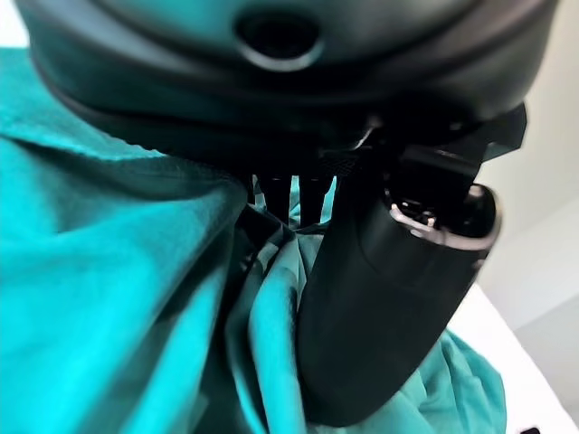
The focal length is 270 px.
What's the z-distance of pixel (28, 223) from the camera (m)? I'd say 0.078 metres.
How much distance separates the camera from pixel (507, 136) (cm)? Looks like 7.6 centimetres.
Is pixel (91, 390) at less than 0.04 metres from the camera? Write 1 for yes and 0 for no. 0
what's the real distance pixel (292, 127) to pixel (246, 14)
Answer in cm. About 2.4 centimetres apart.
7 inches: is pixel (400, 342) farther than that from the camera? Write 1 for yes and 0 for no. 0
